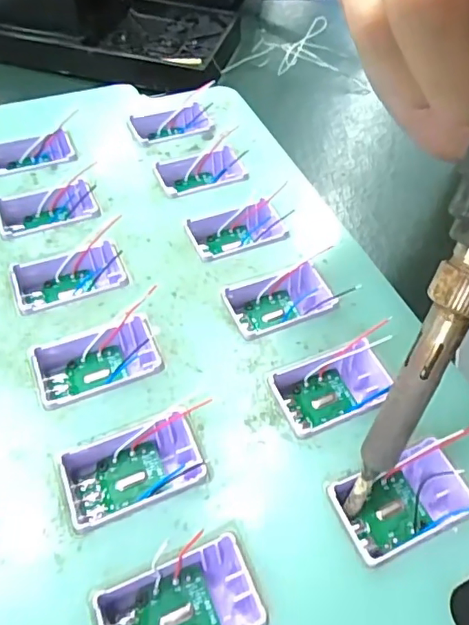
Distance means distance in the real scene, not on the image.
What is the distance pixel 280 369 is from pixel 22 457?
6.7 cm

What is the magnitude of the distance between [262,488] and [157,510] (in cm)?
2.4

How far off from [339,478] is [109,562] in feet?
0.179

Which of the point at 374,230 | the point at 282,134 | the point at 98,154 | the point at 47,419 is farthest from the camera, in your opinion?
the point at 282,134

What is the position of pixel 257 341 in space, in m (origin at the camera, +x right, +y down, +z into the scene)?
(0.007, 0.008, 0.149)

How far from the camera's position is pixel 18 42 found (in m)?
0.275

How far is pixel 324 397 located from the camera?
5.83 inches

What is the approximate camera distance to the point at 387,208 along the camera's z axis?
226mm

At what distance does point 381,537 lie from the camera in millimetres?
126

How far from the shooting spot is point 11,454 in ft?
0.416

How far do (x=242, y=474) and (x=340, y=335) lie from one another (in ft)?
0.162

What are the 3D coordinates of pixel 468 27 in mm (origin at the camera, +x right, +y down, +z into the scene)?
(43, -52, 94)

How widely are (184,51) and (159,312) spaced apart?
19.7 cm

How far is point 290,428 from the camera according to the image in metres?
0.133

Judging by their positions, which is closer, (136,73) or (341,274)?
(341,274)

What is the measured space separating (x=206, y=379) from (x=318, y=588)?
0.056 m

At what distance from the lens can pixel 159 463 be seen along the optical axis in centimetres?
13.5

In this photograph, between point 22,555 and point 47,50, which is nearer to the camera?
point 22,555

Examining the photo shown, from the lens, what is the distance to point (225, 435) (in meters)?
0.132

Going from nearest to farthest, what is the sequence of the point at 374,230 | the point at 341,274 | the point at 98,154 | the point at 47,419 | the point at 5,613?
the point at 5,613, the point at 47,419, the point at 341,274, the point at 98,154, the point at 374,230

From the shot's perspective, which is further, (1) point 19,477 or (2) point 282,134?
(2) point 282,134

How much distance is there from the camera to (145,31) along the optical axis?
0.299m

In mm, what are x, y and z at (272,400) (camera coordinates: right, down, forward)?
(10, 23, 139)
